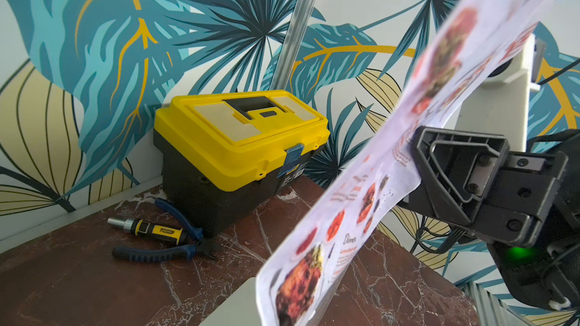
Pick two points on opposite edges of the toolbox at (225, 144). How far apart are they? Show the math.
Actual span ≈ 35.4 cm
Opposite edges: (164, 190), (292, 95)
Apparent span = √((292 − 164)² + (190 − 95)²) = 159 px
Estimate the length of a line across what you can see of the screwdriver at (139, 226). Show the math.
Actual span ≈ 12.1 cm
Opposite edges: (107, 219), (186, 238)
Apparent span = √((186 − 107)² + (238 − 219)²) = 81 px
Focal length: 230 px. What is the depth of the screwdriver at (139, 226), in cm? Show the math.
Distance from the camera = focal length × actual span / apparent span = 230 × 12.1 / 81 = 34.4 cm
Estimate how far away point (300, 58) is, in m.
0.641
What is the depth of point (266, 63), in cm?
61.0
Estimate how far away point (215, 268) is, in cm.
38.2
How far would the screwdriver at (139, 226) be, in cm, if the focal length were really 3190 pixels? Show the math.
Distance from the camera = focal length × actual span / apparent span = 3190 × 12.1 / 81 = 476.5 cm
